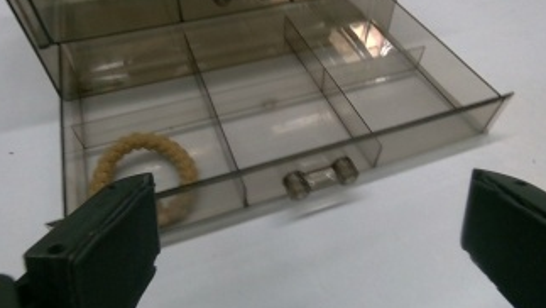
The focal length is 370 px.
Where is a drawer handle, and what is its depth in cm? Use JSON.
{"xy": [300, 181], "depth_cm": 16.8}
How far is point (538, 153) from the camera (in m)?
0.207
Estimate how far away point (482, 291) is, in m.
0.155
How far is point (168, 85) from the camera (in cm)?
24.0
